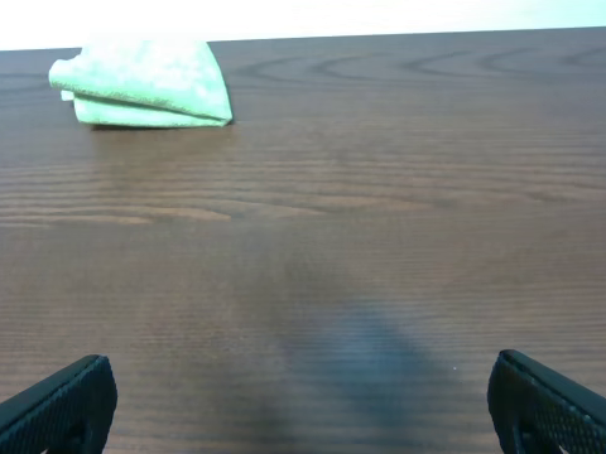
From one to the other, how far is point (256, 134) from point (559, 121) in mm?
304

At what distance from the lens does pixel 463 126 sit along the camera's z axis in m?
0.408

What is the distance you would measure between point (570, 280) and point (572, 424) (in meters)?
0.255

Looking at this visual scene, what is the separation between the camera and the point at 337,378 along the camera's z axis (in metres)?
0.230

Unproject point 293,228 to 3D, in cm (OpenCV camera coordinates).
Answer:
(-0.7, 0.1, 31.2)

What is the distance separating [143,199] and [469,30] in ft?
1.688

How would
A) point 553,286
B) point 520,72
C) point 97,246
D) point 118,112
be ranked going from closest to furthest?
point 553,286
point 97,246
point 118,112
point 520,72

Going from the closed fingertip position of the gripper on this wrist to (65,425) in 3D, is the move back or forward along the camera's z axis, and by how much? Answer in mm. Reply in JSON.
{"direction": "back", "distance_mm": 18}

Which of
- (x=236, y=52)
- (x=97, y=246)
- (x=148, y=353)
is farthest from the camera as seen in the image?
(x=236, y=52)

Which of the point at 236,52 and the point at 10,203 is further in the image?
the point at 236,52

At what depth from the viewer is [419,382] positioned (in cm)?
22.8

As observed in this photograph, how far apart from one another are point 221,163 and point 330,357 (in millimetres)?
208

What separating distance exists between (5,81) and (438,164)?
1.684ft

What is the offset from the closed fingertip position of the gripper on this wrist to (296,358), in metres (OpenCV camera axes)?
(-0.001, 0.043, 0.143)

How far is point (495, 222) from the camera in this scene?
0.315m

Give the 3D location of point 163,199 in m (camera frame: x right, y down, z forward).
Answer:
(-0.115, -0.022, 0.336)

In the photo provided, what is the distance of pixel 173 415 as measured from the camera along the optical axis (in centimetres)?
21.6

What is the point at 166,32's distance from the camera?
1.870 feet

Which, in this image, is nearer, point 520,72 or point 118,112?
point 118,112

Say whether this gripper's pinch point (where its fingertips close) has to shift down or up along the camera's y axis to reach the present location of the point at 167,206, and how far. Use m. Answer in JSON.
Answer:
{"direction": "up", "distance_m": 0.051}

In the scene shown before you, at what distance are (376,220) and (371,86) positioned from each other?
218 mm

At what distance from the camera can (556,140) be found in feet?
1.282

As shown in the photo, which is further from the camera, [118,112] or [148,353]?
[118,112]

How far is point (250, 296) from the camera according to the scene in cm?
26.9

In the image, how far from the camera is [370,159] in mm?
371

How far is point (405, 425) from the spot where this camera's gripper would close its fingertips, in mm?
148

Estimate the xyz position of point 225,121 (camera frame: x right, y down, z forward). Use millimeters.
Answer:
(-78, -106, 410)
